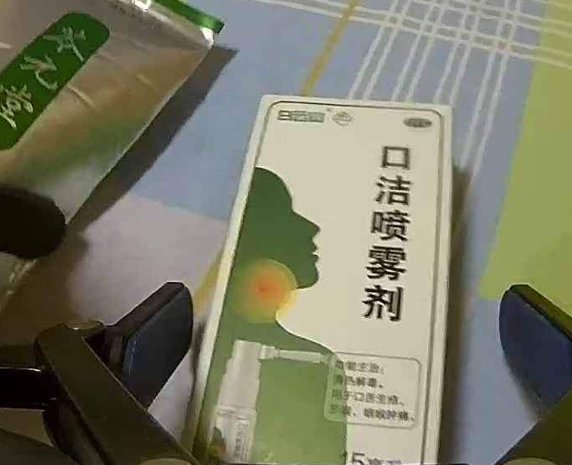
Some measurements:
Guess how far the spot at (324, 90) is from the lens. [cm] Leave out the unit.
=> 21.7
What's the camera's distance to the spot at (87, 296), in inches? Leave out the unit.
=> 7.5
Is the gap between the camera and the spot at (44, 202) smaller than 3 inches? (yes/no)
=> No.
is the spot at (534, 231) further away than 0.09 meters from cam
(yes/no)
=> Yes.
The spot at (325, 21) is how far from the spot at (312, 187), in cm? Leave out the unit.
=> 10.4
